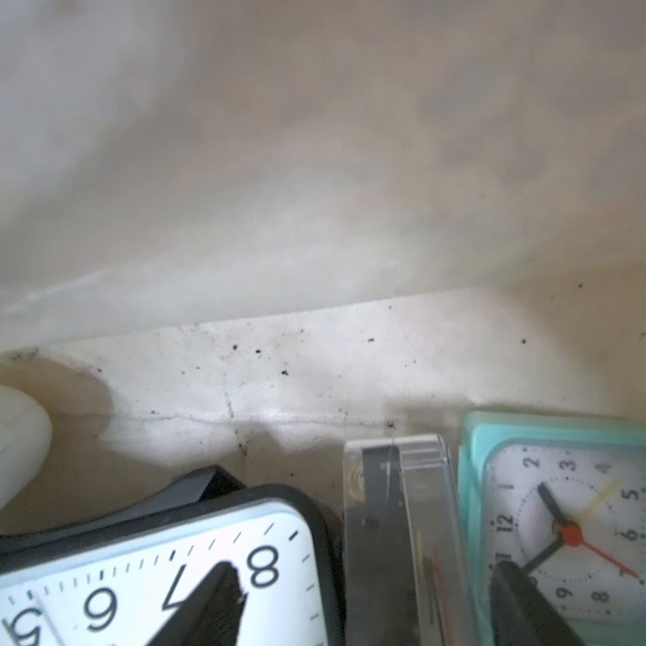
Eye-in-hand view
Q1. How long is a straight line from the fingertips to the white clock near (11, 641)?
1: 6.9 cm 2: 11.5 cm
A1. 2

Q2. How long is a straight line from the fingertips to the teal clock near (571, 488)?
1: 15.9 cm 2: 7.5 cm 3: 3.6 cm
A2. 2

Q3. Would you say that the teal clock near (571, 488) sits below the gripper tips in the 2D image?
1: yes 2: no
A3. 2

